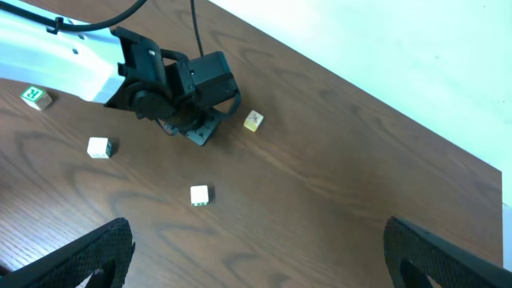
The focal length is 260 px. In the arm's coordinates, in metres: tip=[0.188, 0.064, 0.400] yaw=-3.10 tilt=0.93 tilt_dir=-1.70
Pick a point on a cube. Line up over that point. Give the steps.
Cube: at (200, 196)
Going straight down, the gripper lands at: (202, 269)
Offset right in the picture ≈ -0.017 m
Offset up in the picture ≈ 0.120 m
Picture right, in the arm's axes = (cos(yaw), sin(yaw)) = (cos(-3.10), sin(-3.10)) = (-0.999, -0.042)
Picture up, in the arm's axes = (-sin(yaw), cos(yaw)) = (0.042, -0.999)
Move = offset right × picture right + offset up × picture up = -0.017 × (-0.999, -0.042) + 0.120 × (0.042, -0.999) = (0.022, -0.119) m
Target = tip + move = (0.188, 0.064) + (0.022, -0.119) = (0.210, -0.055) m
Distance to move = √(0.022² + (-0.119)²) = 0.121 m
Already lined up (within 0.02 m)? 0.121 ≥ 0.02, so no
